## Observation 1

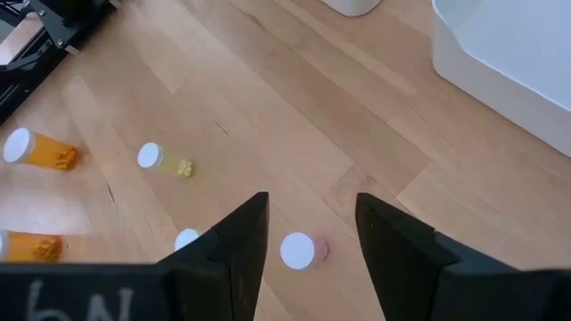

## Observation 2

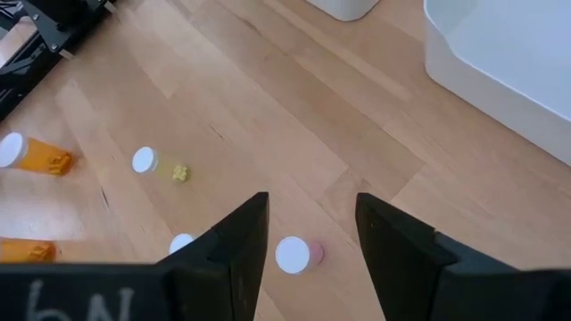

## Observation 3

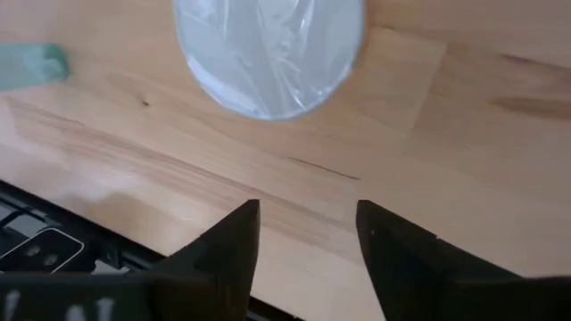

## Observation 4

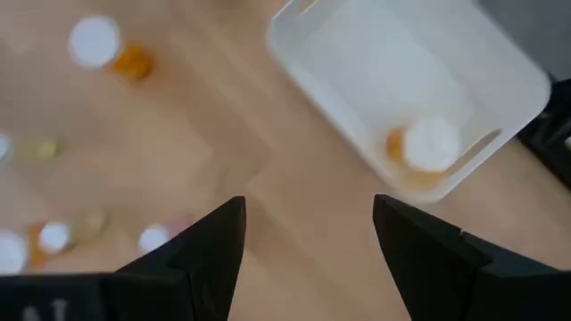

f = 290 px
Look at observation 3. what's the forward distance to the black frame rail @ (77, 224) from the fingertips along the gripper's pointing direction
About 11.0cm
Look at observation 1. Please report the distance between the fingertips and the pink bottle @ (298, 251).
About 11.3cm
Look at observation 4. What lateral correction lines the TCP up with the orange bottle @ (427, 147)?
Right by 10.5cm
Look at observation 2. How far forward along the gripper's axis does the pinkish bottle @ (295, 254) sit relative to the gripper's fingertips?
About 7.7cm
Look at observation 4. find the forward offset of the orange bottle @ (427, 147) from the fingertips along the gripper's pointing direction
About 12.2cm
